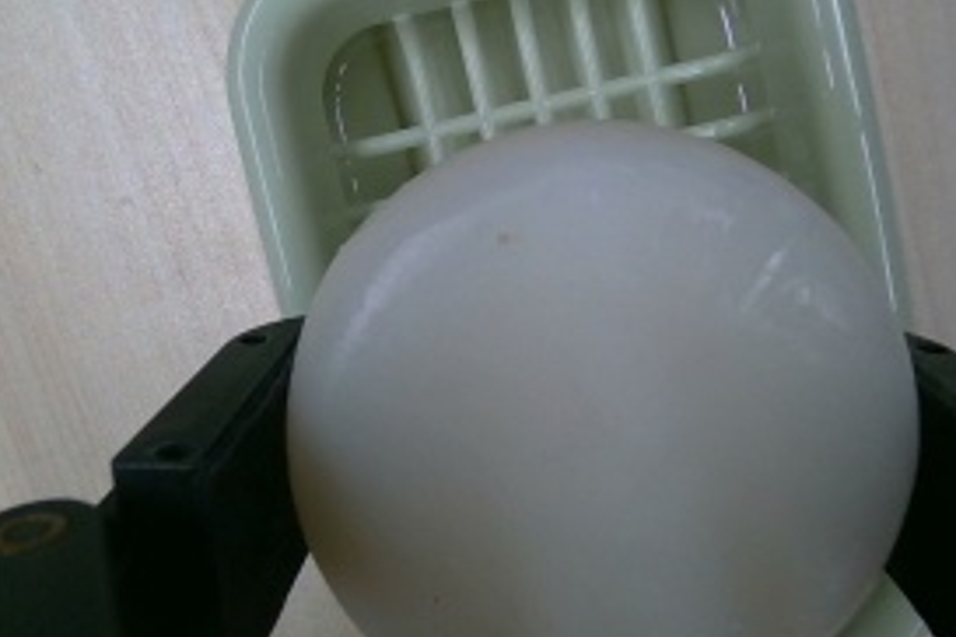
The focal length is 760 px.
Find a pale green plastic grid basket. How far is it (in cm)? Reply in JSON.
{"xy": [502, 12], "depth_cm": 11.3}
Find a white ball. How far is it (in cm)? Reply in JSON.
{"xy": [604, 404], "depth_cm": 7.0}
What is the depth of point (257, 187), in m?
0.102
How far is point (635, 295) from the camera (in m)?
0.069
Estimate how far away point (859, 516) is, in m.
0.074
